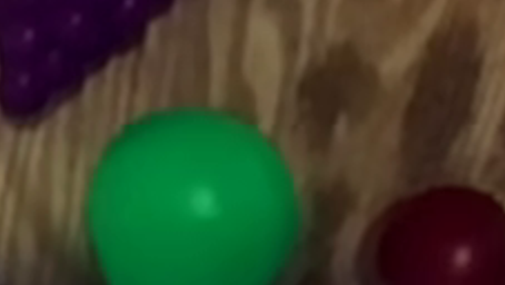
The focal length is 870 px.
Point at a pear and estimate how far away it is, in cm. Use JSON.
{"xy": [192, 223], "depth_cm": 26.3}
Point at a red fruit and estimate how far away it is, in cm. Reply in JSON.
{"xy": [446, 259], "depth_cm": 27.6}
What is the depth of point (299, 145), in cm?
31.7
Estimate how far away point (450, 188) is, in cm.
28.4
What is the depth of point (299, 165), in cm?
31.8
